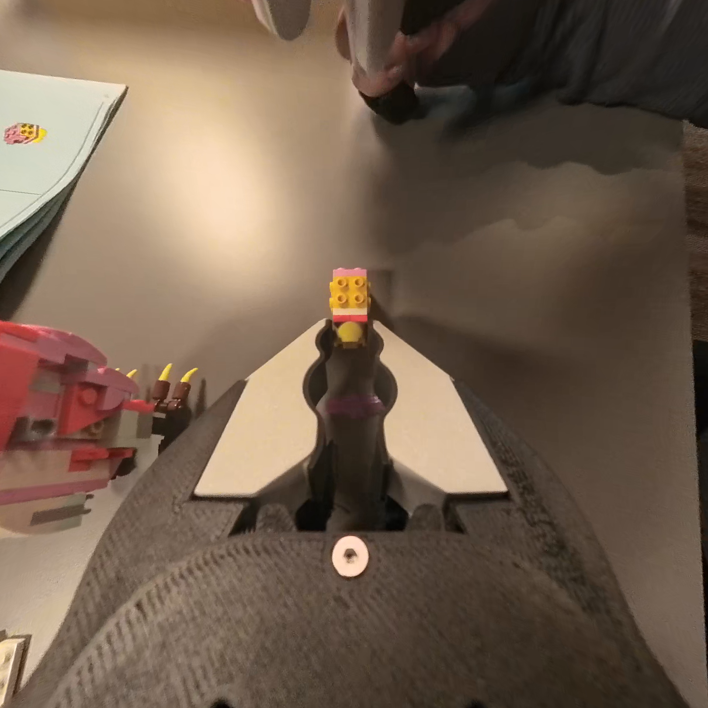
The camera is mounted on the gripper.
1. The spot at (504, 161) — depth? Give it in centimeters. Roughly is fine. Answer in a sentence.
In camera coordinates, the spot at (504, 161) has a depth of 18 cm.
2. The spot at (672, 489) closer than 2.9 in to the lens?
No
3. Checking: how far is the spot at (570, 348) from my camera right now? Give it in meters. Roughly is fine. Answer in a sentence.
Looking through the camera, the spot at (570, 348) is about 0.15 m away.
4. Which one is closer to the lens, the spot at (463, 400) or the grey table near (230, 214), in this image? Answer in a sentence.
Looking at the spot at (463, 400) and the grey table near (230, 214), the camera sits closer to the spot at (463, 400).
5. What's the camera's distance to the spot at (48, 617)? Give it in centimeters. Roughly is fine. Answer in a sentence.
From the lens, the spot at (48, 617) is about 12 cm away.
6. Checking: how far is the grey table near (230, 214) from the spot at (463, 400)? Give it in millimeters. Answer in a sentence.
The grey table near (230, 214) and the spot at (463, 400) sit about 169 mm from each other.
